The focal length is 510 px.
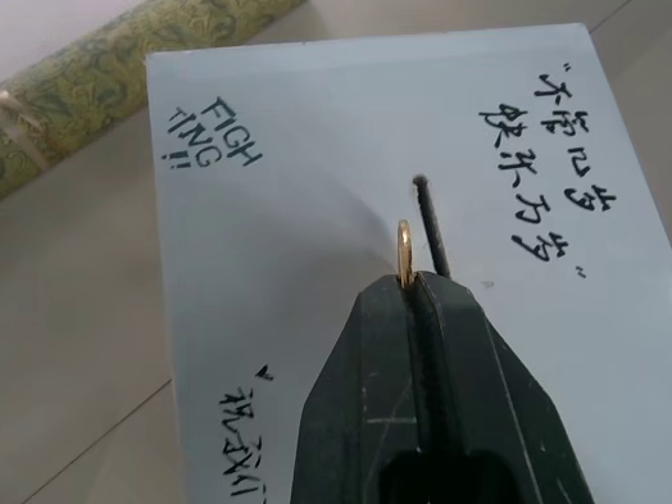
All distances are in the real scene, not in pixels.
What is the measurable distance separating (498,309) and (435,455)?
0.187ft

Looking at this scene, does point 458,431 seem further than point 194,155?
No

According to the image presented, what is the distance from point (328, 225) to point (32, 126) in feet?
0.657

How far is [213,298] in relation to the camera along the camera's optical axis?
10.7 centimetres

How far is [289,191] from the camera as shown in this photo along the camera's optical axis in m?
0.116

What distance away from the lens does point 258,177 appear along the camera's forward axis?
11.6 centimetres

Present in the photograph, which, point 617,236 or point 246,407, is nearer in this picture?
point 246,407

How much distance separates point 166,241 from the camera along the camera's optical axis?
11.2 cm

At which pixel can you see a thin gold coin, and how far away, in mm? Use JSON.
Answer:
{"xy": [403, 249], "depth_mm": 109}

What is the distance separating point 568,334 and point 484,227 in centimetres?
3.1

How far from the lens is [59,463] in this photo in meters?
0.229

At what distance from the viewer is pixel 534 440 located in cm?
5.9

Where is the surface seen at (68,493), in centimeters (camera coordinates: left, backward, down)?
(11.8, -22.6, 10.7)

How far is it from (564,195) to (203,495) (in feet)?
0.356

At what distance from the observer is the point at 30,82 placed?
242 millimetres

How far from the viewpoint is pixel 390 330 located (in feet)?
0.256

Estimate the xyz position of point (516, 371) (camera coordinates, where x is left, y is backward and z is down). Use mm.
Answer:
(-25, -67, 16)

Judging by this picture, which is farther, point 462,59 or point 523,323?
point 462,59
